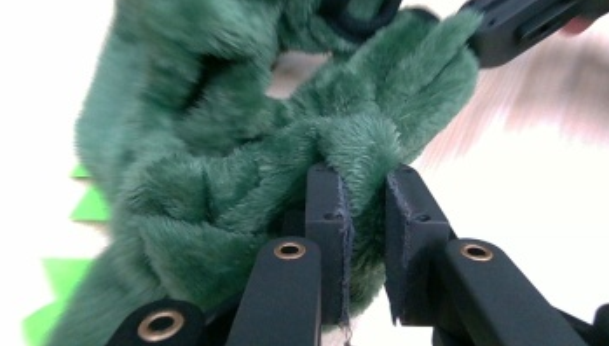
| the spot at x=152, y=156 z distance from camera | 4.1 inches |
| camera proximity the spot at x=346, y=144 vs the spot at x=334, y=283 | the spot at x=334, y=283 |
| proximity winner the spot at x=51, y=320 vs the spot at x=98, y=285 | the spot at x=98, y=285 |
| viewer distance to the spot at x=257, y=102 | 4.6 inches |
